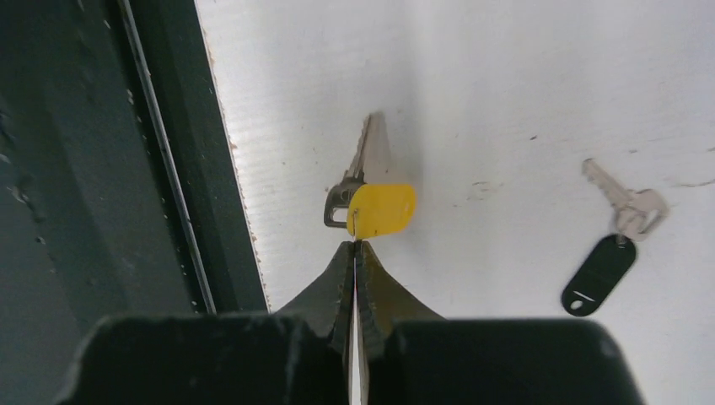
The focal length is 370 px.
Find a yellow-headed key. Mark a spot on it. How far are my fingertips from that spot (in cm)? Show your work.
Where the fingertips would meet: at (355, 249), depth ≈ 14.9 cm
Yellow-headed key: at (383, 202), depth ≈ 16.1 cm
Ahead = object depth - fingertip depth = 16.1 - 14.9 = 1.2 cm
Right of the fingertips ≈ 1.2 cm
Down from the fingertips ≈ -1.9 cm
Straight-line distance = √(ahead² + right² + down²) = √(1.2² + 1.2² + (-1.9)²) = 2.5 cm
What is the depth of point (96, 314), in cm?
18.7
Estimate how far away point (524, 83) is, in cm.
16.2
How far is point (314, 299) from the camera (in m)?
0.09
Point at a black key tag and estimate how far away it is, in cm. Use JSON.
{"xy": [606, 265], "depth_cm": 18.3}
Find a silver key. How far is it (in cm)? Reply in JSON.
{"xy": [642, 208], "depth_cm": 17.8}
